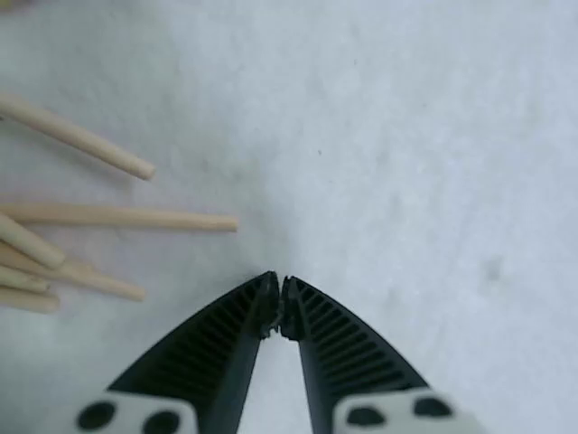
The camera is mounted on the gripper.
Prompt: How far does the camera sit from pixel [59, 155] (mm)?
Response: 116 mm, roughly.

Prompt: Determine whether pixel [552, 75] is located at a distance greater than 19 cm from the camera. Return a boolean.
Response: false

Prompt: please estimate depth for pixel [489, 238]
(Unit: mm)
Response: 139 mm.

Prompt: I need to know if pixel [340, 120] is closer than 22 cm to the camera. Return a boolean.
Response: true

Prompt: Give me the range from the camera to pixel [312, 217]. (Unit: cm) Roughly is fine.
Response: The camera is 13 cm from pixel [312, 217].

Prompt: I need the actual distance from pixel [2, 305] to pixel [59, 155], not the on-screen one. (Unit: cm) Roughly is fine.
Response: I'd say 5 cm.

